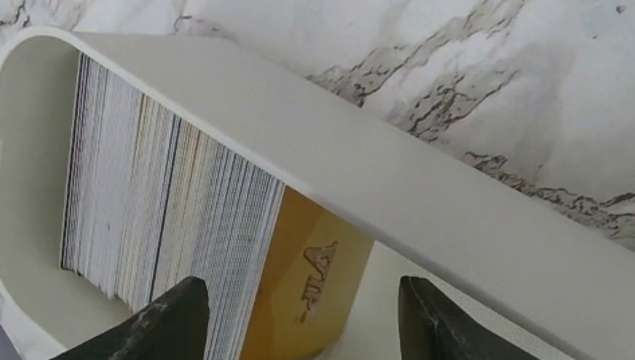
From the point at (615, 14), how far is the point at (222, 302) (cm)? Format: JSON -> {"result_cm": 14.4}
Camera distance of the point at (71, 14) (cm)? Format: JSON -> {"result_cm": 27.2}
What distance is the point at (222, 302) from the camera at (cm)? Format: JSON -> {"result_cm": 18.4}
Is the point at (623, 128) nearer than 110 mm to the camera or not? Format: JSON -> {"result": false}
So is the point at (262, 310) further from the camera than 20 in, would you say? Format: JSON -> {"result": false}
